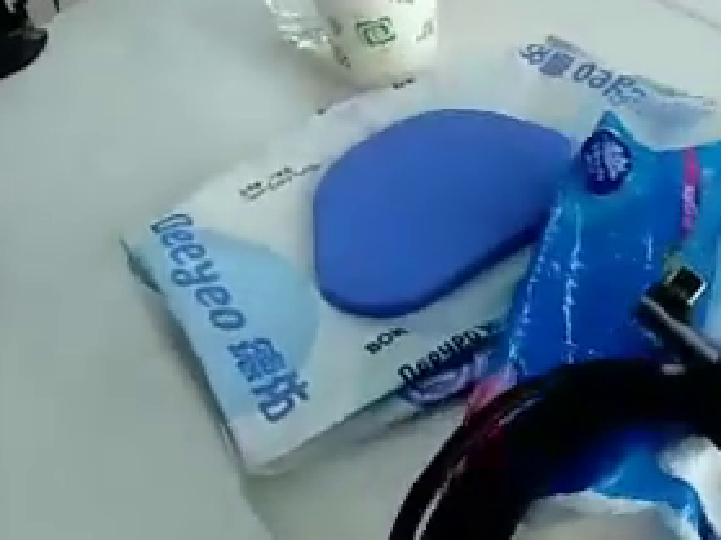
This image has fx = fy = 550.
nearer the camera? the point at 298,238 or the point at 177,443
the point at 177,443
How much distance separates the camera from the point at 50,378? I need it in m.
0.203 m
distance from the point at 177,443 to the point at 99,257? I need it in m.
0.113 m
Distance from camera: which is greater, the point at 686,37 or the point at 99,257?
the point at 686,37
